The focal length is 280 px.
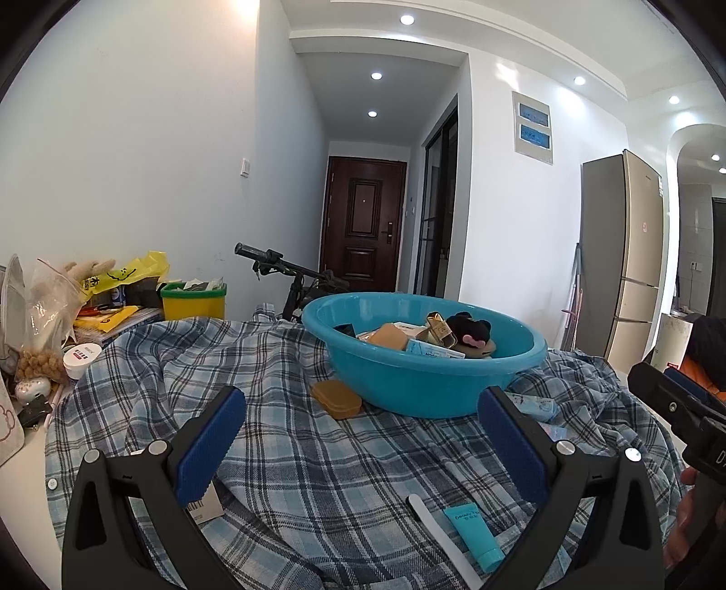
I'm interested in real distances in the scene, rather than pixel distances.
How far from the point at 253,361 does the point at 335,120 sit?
3.634 meters

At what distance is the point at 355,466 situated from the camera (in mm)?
219

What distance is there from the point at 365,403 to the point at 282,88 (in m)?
2.002

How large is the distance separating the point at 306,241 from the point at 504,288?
2.293 m

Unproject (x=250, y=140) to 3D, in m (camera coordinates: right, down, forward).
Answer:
(-0.598, -0.891, 1.213)

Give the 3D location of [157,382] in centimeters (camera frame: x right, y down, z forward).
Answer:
(-25.6, 9.5, 27.0)

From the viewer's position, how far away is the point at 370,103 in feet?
8.030

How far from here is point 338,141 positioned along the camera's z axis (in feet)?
12.529

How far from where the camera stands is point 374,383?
28.4 centimetres

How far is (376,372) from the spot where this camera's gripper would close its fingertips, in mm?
145

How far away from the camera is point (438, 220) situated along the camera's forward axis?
2525mm

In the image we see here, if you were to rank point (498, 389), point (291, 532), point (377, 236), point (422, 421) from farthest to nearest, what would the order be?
point (377, 236) > point (422, 421) > point (291, 532) > point (498, 389)

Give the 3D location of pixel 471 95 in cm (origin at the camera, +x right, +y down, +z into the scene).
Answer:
(71.4, -138.6, 134.4)

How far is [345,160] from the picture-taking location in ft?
12.810

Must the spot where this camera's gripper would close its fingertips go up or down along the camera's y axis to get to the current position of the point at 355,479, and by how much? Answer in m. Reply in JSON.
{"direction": "down", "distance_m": 0.110}

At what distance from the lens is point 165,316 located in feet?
1.459

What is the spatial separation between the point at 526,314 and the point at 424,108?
232.8 centimetres

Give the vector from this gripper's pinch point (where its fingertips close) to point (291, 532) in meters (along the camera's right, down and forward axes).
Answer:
(-0.046, 0.111, 0.001)

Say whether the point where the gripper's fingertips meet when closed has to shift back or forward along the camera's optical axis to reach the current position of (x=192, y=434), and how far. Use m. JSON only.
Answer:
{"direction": "back", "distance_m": 0.061}

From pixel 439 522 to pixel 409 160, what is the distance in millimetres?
4423

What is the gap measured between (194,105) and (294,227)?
5.989ft

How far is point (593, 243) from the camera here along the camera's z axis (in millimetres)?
1387

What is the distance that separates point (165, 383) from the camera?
26.9 cm

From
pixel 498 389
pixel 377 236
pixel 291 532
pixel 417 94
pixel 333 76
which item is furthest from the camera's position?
pixel 377 236

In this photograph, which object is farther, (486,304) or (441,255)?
(441,255)

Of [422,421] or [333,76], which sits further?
[333,76]

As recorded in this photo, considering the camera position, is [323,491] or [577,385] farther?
[577,385]
